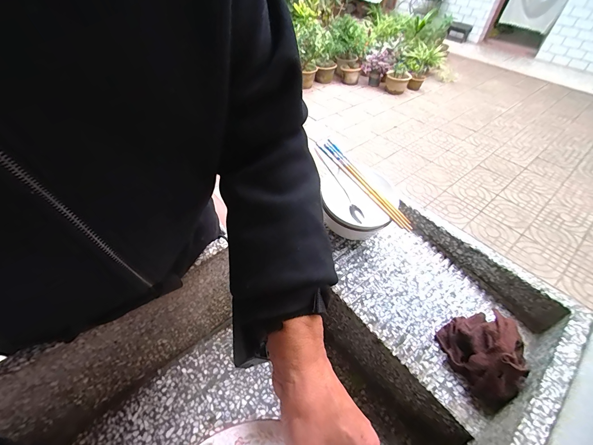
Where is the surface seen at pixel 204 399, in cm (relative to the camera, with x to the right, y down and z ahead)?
(-16.7, 32.0, 51.6)

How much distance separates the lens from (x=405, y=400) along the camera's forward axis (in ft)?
1.57

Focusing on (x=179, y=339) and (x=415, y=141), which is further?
(x=415, y=141)

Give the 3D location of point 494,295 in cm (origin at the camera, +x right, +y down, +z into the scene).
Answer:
(36.3, 13.4, 52.6)

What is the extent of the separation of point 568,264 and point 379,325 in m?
1.84

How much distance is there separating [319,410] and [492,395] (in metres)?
0.33

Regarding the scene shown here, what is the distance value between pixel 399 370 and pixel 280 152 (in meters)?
0.39

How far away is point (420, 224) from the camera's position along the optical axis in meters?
0.58

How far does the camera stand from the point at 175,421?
0.49 meters

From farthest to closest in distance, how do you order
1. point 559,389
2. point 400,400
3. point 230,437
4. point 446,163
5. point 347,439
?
1. point 446,163
2. point 400,400
3. point 559,389
4. point 230,437
5. point 347,439

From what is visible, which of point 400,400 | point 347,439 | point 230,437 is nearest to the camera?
point 347,439

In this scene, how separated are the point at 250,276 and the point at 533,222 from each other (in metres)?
2.19

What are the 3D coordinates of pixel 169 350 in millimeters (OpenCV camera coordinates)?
(-236, 238, 532)

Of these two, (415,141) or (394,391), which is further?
(415,141)

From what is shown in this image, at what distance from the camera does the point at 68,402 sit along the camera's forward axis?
43.5 centimetres

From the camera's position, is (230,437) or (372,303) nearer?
(230,437)

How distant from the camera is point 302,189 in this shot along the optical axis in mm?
258

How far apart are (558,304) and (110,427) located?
0.76 m

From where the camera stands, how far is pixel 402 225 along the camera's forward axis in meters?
0.47

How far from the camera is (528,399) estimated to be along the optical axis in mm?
356

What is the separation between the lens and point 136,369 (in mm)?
498

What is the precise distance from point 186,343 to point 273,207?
17.48 inches

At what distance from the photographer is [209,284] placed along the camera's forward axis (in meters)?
0.51
